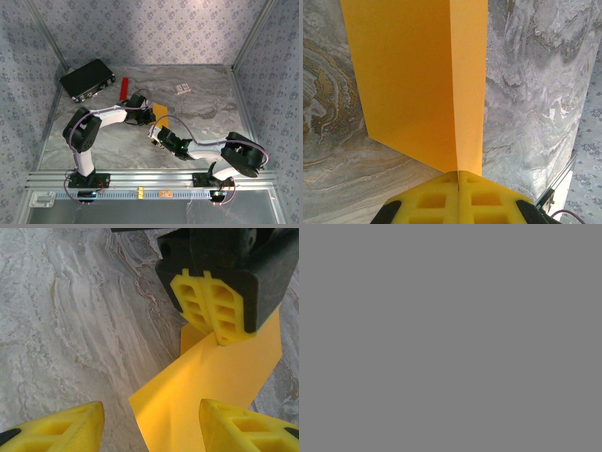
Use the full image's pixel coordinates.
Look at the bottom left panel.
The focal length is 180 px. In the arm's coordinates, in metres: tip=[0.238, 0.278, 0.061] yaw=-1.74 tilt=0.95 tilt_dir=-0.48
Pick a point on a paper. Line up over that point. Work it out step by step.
Paper: pixel (223, 377)
Spot straight below the gripper: (127, 414)
Gap right in the image ≈ 0.057 m
Gap up in the image ≈ 0.022 m
Image right, in the arm's axes = (cos(yaw), sin(yaw)) = (cos(-1.74), sin(-1.74)) = (-0.168, -0.986)
Image up, in the arm's axes = (-sin(yaw), cos(yaw)) = (0.986, -0.168)
Move = gap right × image right + gap up × image up = 0.057 × (-0.168, -0.986) + 0.022 × (0.986, -0.168) = (0.012, -0.060) m
Target = tip + move = (0.238, 0.278) + (0.012, -0.060) = (0.250, 0.218) m
Distance to move = √(0.012² + (-0.060)²) = 0.061 m
Lined up before moving (within 0.02 m)? 0.061 ≥ 0.02, so no
